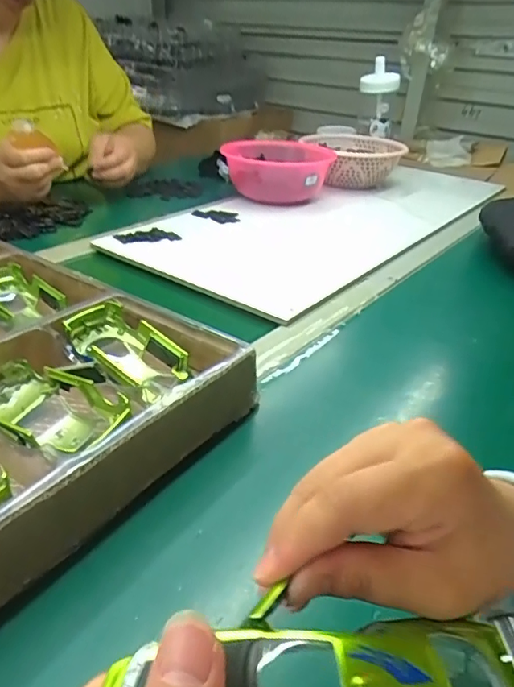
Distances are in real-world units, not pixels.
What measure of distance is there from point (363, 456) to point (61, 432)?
25.0 centimetres

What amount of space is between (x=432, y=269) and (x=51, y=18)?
2.475ft

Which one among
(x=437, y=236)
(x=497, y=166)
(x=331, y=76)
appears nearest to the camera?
(x=437, y=236)

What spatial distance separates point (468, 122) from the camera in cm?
135.4

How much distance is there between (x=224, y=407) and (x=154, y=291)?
0.958 feet

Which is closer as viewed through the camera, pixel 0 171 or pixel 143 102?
pixel 0 171

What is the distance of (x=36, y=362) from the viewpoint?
1.313ft

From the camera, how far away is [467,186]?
1163mm

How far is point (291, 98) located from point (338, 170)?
980mm

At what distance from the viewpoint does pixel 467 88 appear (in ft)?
4.32

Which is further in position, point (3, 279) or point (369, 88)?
point (369, 88)

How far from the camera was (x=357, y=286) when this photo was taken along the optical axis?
609 mm

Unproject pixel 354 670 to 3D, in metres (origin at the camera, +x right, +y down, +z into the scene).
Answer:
(0.027, 0.089, 0.142)

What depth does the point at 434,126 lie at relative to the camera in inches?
52.45

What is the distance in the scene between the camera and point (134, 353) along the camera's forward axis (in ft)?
1.42

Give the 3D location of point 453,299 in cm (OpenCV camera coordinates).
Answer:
(24.9, -5.6, 65.7)

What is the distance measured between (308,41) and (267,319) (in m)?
1.47

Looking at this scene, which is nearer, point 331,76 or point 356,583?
point 356,583

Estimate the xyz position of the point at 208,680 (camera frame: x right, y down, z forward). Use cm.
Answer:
(-1.1, 7.9, 12.2)

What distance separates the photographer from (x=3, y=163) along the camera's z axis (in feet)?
2.23

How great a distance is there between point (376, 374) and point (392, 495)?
0.54 metres

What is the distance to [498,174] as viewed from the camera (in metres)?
1.16

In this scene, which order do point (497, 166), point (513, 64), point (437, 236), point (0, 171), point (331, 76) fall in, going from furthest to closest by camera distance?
point (331, 76) > point (513, 64) > point (497, 166) > point (437, 236) > point (0, 171)
